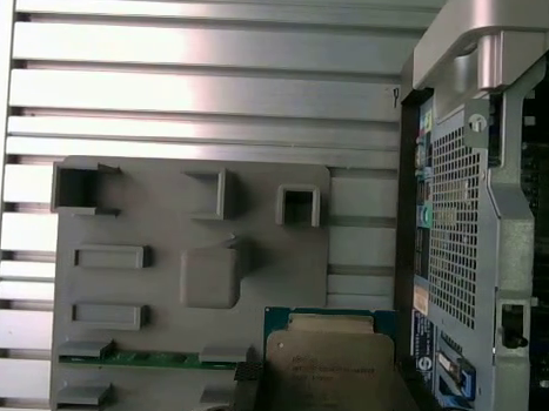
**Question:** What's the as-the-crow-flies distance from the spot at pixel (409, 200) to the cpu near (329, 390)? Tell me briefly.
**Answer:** The 3D distance between the spot at pixel (409, 200) and the cpu near (329, 390) comes to 0.234 m.

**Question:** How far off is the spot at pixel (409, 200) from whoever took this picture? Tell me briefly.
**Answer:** The spot at pixel (409, 200) is at a depth of 0.360 m.

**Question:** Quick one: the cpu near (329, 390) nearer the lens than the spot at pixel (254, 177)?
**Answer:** yes

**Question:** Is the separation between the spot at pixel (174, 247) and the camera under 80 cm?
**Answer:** yes

